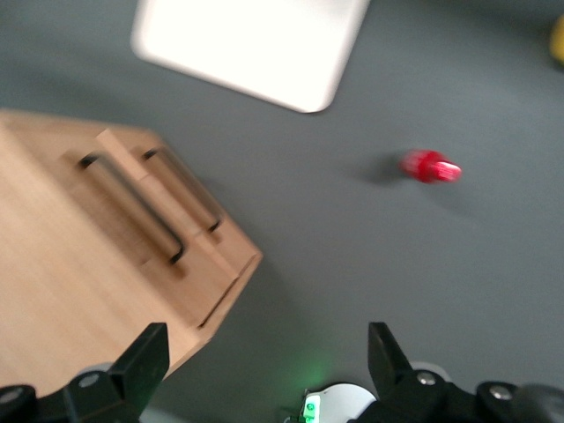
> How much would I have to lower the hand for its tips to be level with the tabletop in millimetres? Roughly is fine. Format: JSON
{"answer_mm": 518}
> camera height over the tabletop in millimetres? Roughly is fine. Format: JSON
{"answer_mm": 657}
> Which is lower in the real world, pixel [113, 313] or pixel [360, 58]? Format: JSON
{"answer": "pixel [360, 58]"}
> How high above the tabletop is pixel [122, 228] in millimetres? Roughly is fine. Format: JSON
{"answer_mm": 303}
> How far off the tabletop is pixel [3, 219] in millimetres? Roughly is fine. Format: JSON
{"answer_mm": 339}
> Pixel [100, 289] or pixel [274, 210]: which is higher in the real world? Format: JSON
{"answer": "pixel [100, 289]"}
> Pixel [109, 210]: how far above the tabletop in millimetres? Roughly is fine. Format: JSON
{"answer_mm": 301}
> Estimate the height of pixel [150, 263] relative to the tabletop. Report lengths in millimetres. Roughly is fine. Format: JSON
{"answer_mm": 308}
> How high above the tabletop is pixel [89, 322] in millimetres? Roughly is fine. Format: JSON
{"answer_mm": 339}
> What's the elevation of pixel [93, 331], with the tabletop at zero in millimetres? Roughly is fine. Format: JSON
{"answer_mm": 339}
